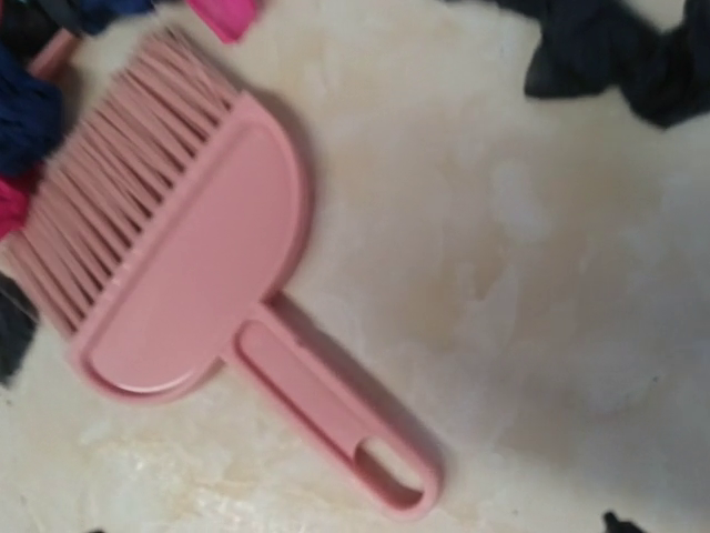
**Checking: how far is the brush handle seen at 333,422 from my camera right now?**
0.170m

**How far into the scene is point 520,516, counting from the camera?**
0.148m

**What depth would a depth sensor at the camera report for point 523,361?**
0.154m

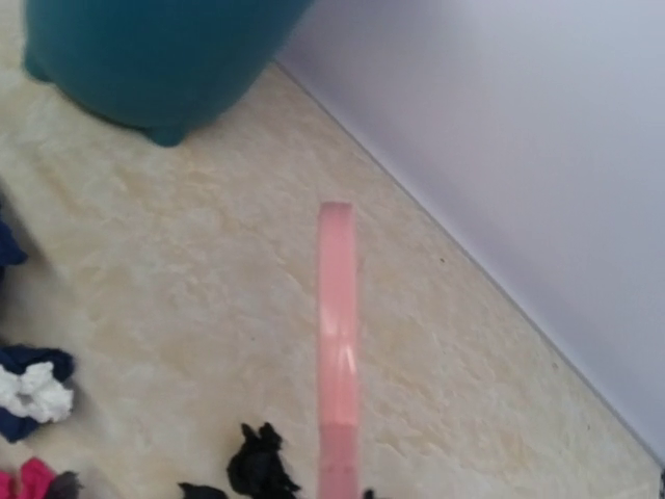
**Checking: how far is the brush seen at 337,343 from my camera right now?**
0.120m

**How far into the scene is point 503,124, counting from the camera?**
0.522m

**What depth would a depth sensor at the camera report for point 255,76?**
0.405m

